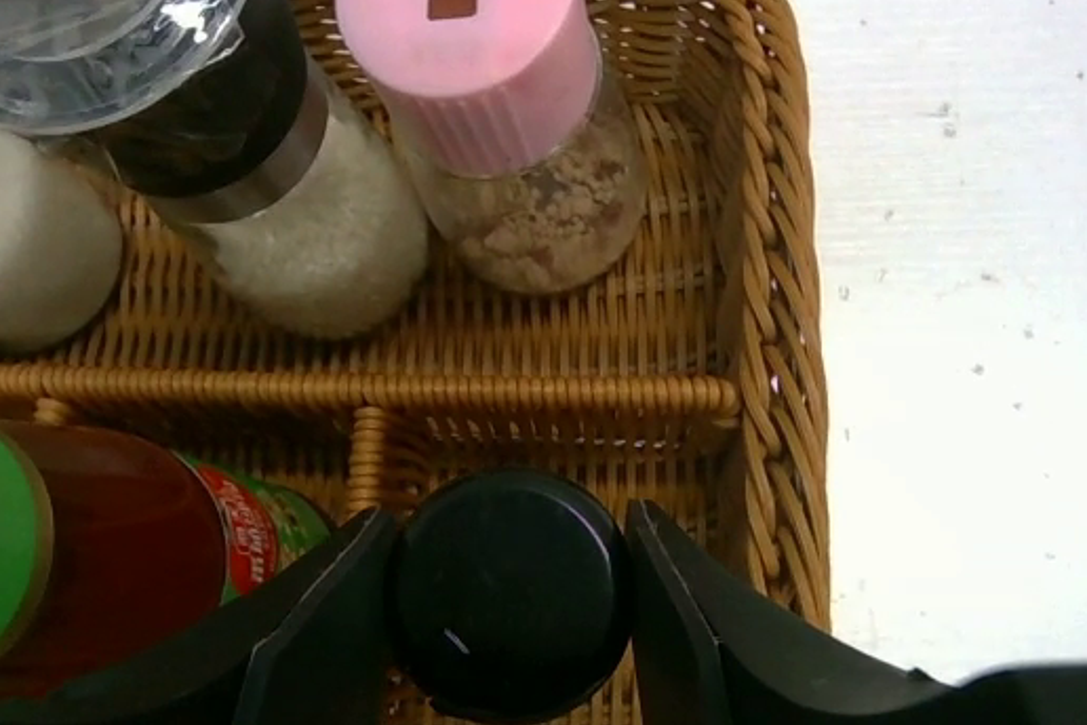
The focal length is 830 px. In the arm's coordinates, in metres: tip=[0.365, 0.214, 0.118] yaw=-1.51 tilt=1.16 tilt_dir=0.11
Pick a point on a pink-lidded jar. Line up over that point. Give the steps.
Pink-lidded jar: pixel (462, 7)
Where the gripper would land: (511, 523)
Error right in the image ≈ -0.004 m
Error up in the image ≈ 0.091 m
Image right, in the arm's axes = (cos(yaw), sin(yaw)) = (cos(-1.51), sin(-1.51)) = (0.061, -0.998)
Image up, in the arm's axes = (-sin(yaw), cos(yaw)) = (0.998, 0.061)
Move = error right × image right + error up × image up = -0.004 × (0.061, -0.998) + 0.091 × (0.998, 0.061) = (0.091, 0.010) m
Target = tip + move = (0.365, 0.214) + (0.091, 0.010) = (0.456, 0.224) m
Distance to move = √(0.091² + 0.010²) = 0.092 m
Lined up to begin with (within 0.02 m)? 0.092 ≥ 0.02, so no
